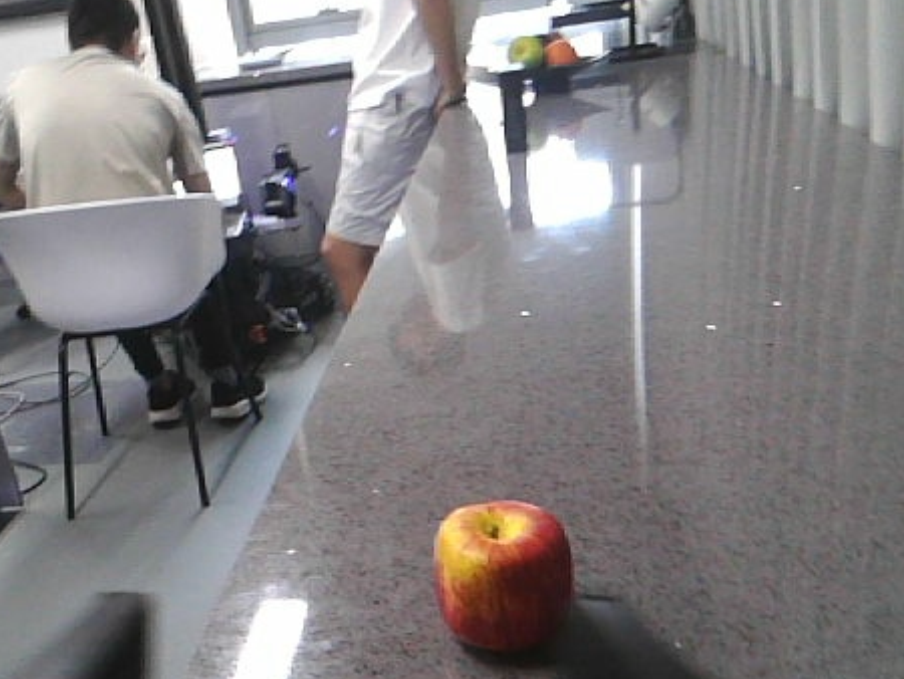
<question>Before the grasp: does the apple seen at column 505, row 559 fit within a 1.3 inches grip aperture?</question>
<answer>No.</answer>
